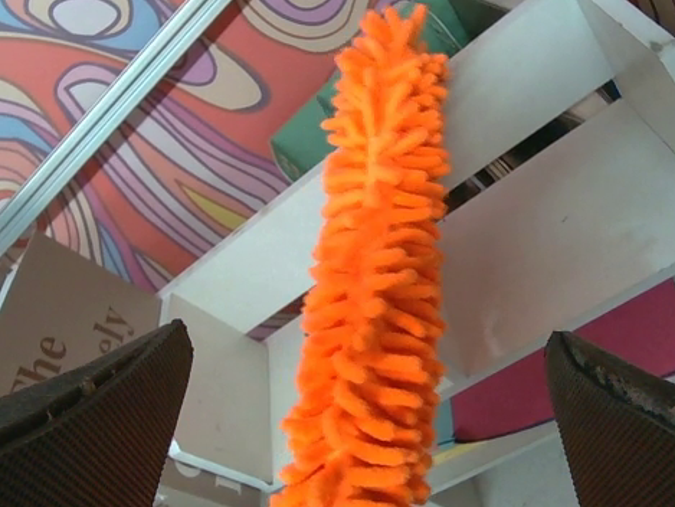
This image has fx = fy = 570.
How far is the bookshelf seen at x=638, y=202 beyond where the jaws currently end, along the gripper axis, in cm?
That'd be 18.7 centimeters.
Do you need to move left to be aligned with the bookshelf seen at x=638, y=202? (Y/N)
N
